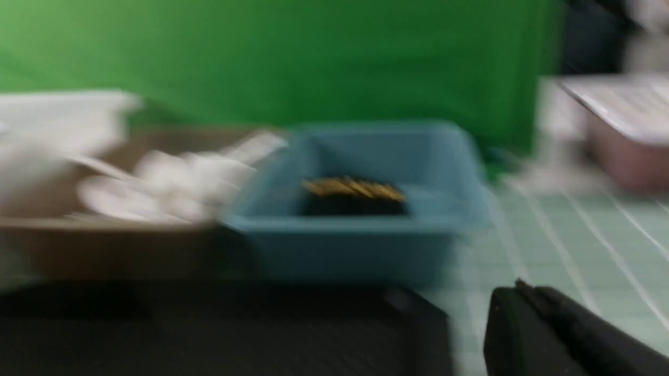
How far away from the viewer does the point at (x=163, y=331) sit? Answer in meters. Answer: 0.403 meters
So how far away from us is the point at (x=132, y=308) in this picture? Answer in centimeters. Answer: 43.6 centimeters
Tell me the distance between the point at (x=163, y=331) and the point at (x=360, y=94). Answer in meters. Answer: 0.409 meters
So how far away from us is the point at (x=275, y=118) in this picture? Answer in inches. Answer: 27.8 inches
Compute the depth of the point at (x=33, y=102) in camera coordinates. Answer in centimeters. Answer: 69.0 centimeters
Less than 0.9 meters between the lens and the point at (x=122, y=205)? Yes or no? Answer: yes
